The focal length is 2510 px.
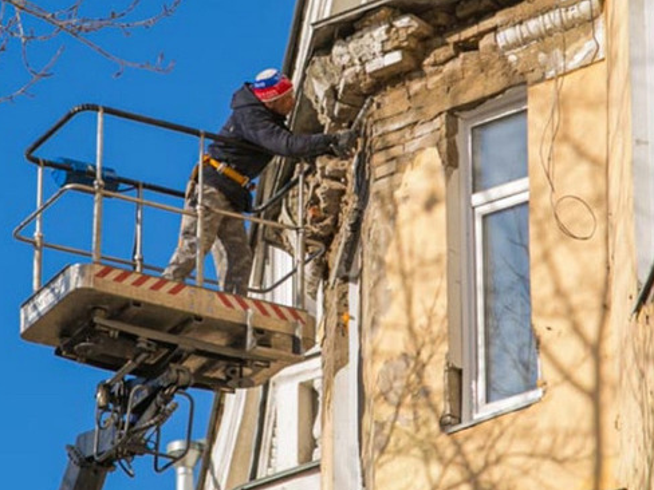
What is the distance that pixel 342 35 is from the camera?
1570cm

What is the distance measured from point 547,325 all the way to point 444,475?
40.5 inches

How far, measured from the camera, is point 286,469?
64.8 ft

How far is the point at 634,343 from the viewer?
12472 millimetres

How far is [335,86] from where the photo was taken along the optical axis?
15849 mm

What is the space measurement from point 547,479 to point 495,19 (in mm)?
3007

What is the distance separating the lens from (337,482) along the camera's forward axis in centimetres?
1659

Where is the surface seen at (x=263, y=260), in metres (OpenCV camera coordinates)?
(-0.55, 0.13, 21.66)

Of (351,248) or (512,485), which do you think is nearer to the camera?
(512,485)

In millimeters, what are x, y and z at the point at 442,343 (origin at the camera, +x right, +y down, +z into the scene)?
(666, 566, 14454)

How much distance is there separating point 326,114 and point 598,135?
2629 mm

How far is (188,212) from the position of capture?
677 inches

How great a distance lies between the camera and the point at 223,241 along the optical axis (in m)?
17.9

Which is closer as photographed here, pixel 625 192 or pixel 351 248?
pixel 625 192

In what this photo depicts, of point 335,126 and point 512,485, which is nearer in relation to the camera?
point 512,485

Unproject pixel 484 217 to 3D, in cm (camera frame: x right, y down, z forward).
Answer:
(92, -16, 1477)

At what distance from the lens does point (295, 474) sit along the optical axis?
19286 millimetres

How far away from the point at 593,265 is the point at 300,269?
3.83 m

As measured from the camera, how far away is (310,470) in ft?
62.8

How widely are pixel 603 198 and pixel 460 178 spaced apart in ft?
4.23

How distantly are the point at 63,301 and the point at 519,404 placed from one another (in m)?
4.12
